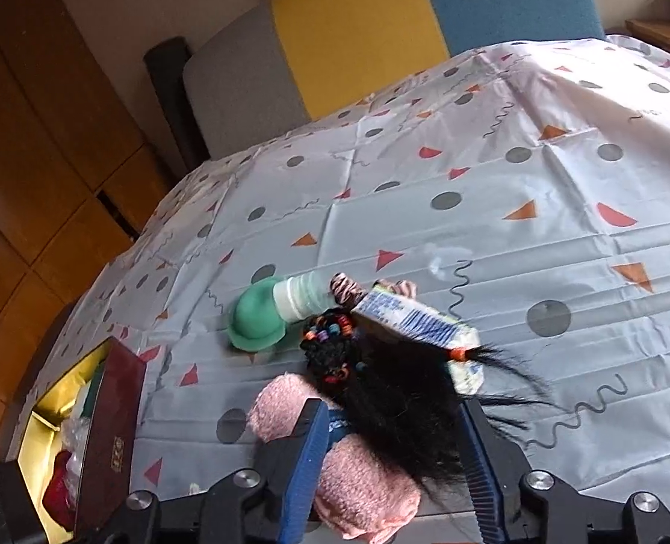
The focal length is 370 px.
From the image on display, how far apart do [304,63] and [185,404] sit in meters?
0.833

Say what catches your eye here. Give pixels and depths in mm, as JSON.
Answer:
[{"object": "wrapped packet", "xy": [422, 325], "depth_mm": 187}, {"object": "black hairpiece", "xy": [398, 403], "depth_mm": 164}, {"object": "pink towel roll", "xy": [368, 487], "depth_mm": 153}, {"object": "table", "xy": [573, 228], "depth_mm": 245}]

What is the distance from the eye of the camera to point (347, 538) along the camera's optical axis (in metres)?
0.151

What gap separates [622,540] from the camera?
4.5cm

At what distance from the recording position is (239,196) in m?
0.593

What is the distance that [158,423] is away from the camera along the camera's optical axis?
0.984ft

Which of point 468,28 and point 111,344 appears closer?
point 111,344

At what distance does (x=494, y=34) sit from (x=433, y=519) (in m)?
0.867

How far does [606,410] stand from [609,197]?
19.3 centimetres

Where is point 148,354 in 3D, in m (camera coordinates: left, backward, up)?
(0.226, -0.397, -0.091)

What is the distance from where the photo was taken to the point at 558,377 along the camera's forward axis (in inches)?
6.96

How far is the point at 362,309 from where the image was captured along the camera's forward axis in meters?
0.216

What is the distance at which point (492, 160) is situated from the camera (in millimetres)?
358

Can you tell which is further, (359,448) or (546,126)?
(546,126)

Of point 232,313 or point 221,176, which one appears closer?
point 232,313

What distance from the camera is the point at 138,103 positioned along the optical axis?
4.318 ft

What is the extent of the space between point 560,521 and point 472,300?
0.672 feet

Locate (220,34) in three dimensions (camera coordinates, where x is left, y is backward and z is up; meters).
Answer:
(0.360, -0.893, 0.703)
